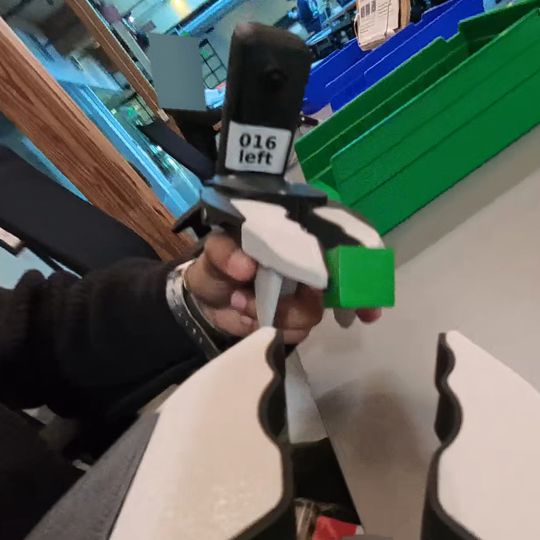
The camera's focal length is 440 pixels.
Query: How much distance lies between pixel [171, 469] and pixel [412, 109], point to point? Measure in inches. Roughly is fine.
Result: I get 17 inches.
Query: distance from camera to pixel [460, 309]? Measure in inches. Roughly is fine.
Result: Depth: 12 inches.
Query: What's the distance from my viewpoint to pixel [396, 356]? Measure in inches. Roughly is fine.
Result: Roughly 12 inches.
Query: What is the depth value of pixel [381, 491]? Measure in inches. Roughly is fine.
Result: It's roughly 9 inches from the lens.
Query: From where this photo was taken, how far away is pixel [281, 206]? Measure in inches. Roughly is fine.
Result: I'd estimate 11 inches.
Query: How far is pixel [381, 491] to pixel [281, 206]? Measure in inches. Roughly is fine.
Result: Best guess: 7 inches.
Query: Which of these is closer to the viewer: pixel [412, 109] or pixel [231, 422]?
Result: Pixel [231, 422] is nearer the lens.
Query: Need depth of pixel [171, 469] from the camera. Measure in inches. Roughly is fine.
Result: Its depth is about 3 inches.
